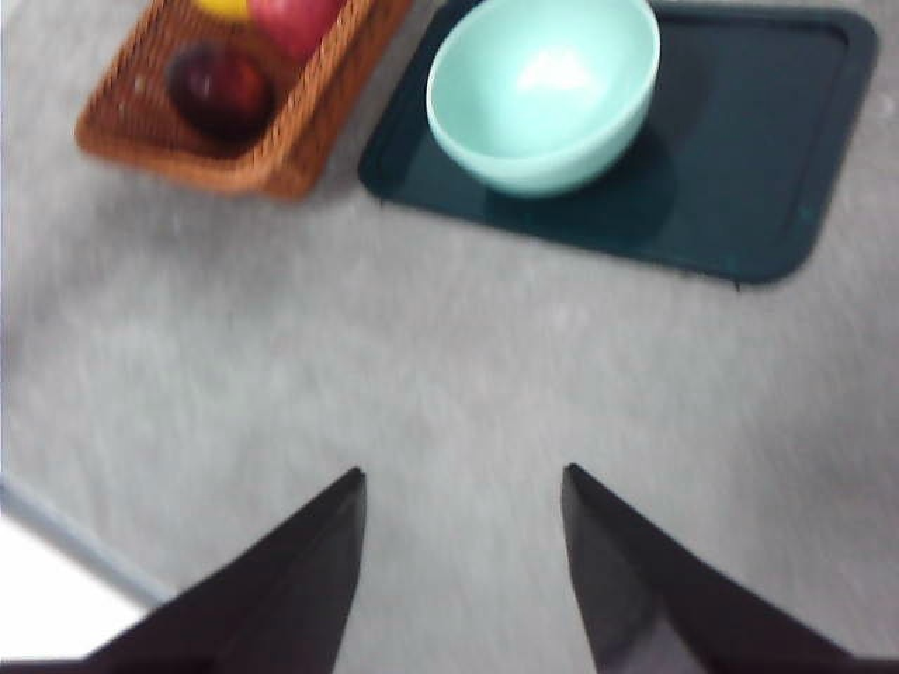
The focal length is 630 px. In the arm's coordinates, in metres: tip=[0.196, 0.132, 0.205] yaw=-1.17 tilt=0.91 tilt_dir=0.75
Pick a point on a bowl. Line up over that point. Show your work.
Bowl: pixel (547, 87)
Where the gripper would land: (628, 579)
Error right in the image ~ -0.015 m
Error up in the image ~ 0.273 m
Image right, in the arm's axes = (cos(yaw), sin(yaw)) = (cos(-1.17), sin(-1.17)) = (0.390, -0.921)
Image up, in the arm's axes = (-sin(yaw), cos(yaw)) = (0.921, 0.390)
Move = error right * image right + error up * image up = -0.015 * (0.390, -0.921) + 0.273 * (0.921, 0.390) = (0.246, 0.120) m
Goal = tip + move = (0.196, 0.132) + (0.246, 0.120) = (0.442, 0.252) m
Length of the move = sqrt(0.246**2 + 0.120**2) = 0.274 m
Already lined up (within 0.02 m)? 0.274 >= 0.02, so no
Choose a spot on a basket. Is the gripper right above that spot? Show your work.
Basket: pixel (211, 148)
Where the gripper would land: (628, 579)
Error right in the image ~ -0.267 m
Error up in the image ~ 0.304 m
Image right, in the arm's axes = (cos(yaw), sin(yaw)) = (cos(-1.17), sin(-1.17)) = (0.390, -0.921)
Image up, in the arm's axes = (-sin(yaw), cos(yaw)) = (0.921, 0.390)
Move = error right * image right + error up * image up = -0.267 * (0.390, -0.921) + 0.304 * (0.921, 0.390) = (0.176, 0.364) m
Goal = tip + move = (0.196, 0.132) + (0.176, 0.364) = (0.372, 0.496) m
Length of the move = sqrt(0.176**2 + 0.364**2) = 0.404 m
Lined up (within 0.02 m)? 0.404 >= 0.02, so no
